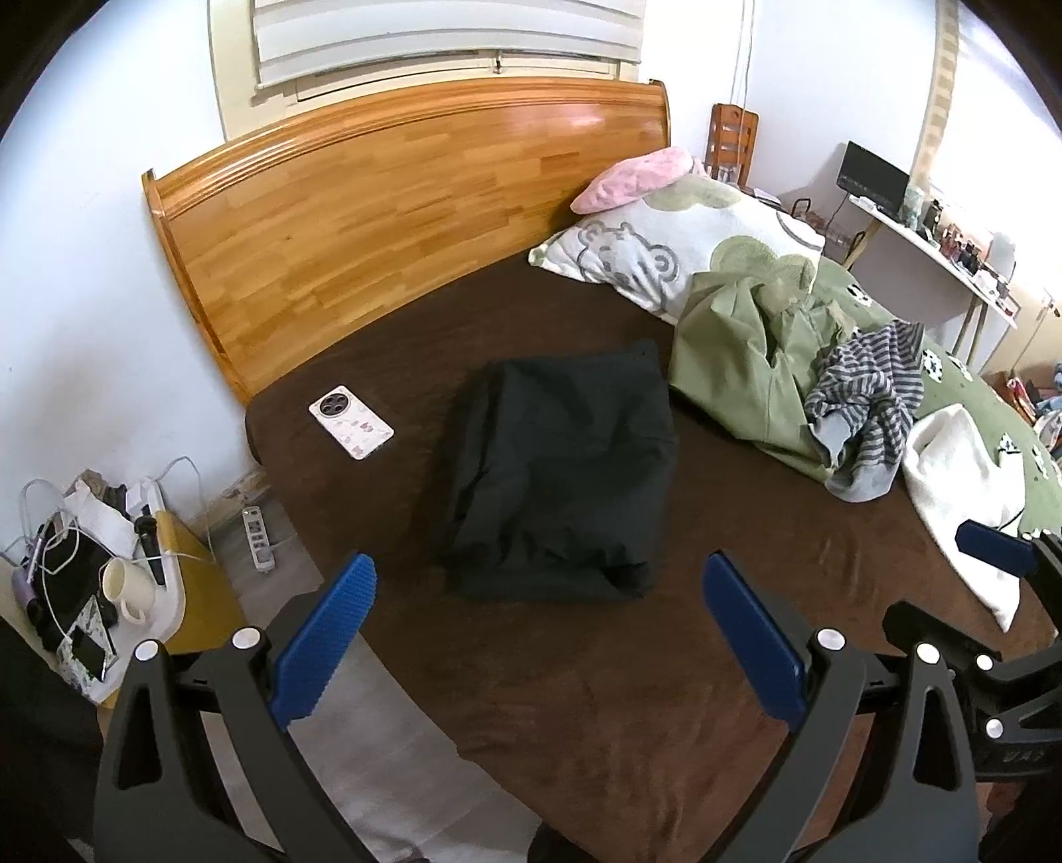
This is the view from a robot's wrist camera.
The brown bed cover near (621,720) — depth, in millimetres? Around 374 mm.
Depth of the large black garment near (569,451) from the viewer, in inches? Around 21.0 in.
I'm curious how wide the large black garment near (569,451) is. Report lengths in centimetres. Around 26.6 cm.
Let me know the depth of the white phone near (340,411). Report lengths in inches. Around 24.5 in.
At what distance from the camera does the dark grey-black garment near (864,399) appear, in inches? Around 20.8 in.
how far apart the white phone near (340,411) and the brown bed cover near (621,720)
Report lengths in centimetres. Around 60.9 cm.
